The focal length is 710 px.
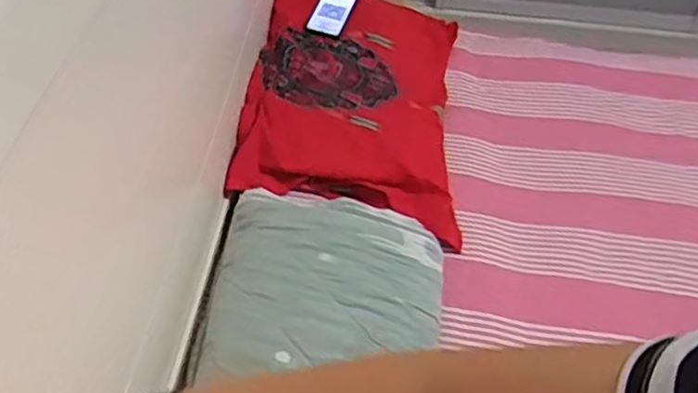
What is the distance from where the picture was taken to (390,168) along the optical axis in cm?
123.3

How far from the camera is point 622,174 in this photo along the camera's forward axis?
141.4 cm

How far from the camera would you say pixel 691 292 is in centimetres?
122.5

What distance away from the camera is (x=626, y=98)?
5.331ft

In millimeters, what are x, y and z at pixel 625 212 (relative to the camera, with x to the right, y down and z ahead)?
(510, 29, 1353)

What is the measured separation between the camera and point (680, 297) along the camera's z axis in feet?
3.989

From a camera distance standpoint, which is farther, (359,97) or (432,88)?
(432,88)

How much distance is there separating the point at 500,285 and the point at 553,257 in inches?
4.65

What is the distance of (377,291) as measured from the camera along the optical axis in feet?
3.219

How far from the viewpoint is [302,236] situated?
102.0 cm

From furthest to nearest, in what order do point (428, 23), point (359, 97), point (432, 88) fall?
point (428, 23)
point (432, 88)
point (359, 97)

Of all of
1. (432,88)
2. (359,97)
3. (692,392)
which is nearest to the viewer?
(692,392)

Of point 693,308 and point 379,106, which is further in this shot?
point 379,106

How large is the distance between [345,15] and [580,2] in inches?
54.63

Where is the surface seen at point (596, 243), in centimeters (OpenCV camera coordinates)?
(41.6, 7.9, 123.5)

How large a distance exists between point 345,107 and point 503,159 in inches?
13.32

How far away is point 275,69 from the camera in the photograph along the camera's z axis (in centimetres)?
135.5

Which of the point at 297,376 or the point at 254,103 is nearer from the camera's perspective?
the point at 297,376

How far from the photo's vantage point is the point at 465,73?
1606 millimetres

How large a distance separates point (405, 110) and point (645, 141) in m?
0.524

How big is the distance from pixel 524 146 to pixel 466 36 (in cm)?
41.1

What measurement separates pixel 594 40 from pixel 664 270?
151.8 centimetres

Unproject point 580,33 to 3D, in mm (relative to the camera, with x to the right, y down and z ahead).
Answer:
(827, -587, 2590)
